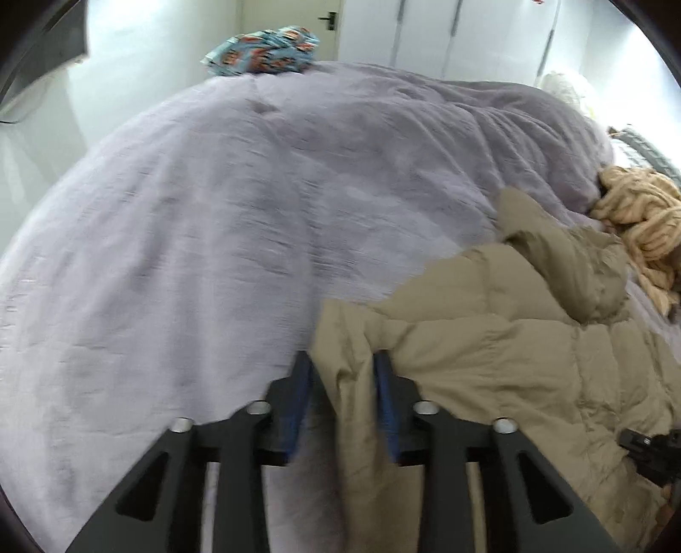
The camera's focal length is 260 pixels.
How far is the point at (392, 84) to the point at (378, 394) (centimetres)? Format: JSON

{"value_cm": 73.8}

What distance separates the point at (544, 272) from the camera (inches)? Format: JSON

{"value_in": 6.9}

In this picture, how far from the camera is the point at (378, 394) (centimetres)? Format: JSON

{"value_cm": 9.8}

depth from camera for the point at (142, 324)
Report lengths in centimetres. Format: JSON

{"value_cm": 13.9}

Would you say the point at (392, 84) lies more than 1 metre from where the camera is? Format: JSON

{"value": false}

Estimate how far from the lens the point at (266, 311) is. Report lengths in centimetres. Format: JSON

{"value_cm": 15.6}

